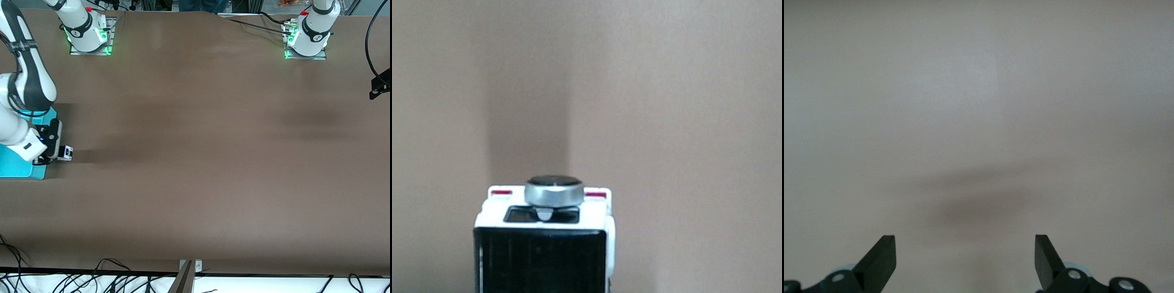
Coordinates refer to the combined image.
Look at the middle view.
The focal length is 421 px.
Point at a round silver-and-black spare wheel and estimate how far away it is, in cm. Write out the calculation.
Position in the image: (555, 190)
Opposite edges: (525, 191), (583, 191)
Apparent span = 583 - 525 = 58 px
Physical span ≈ 2.3 cm
Distance = focal length × physical span / apparent span = 421 × 2.3 / 58 = 16.7 cm
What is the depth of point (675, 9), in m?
0.277
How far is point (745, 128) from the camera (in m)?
0.286
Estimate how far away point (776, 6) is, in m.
0.275
